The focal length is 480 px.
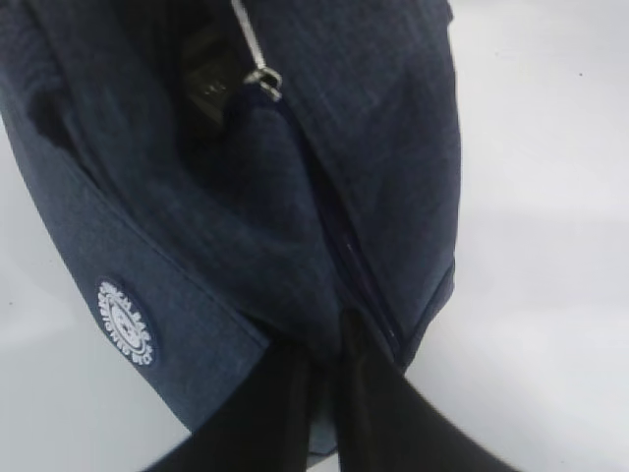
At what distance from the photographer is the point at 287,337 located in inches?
3.99

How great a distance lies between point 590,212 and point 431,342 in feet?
0.425

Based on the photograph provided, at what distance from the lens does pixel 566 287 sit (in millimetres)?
274

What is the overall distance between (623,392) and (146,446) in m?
0.237

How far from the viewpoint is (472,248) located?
28.6 centimetres

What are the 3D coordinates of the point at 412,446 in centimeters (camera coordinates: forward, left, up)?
(6.6, -1.3, -3.1)

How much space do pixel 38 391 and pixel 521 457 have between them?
0.778 feet

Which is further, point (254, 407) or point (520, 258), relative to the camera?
point (520, 258)

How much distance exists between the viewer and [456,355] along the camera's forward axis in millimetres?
256

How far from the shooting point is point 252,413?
0.247 feet

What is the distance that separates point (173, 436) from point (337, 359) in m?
0.174

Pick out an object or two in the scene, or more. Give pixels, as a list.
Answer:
- round white logo (125, 321)

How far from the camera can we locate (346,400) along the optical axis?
0.082m

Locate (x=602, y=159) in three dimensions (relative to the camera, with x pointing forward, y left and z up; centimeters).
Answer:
(30.8, -18.2, 3.8)

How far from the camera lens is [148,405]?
0.238 meters

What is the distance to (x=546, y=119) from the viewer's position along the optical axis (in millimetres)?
318
